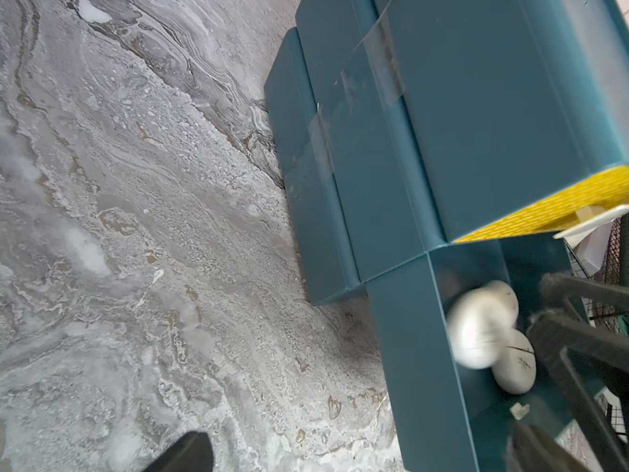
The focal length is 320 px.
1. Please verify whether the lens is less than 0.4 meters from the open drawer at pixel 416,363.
Yes
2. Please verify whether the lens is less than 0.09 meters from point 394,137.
No
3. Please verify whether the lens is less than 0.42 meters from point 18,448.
Yes
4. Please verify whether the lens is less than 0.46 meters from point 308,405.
Yes
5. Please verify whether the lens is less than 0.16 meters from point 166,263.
No
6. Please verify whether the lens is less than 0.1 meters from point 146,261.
No
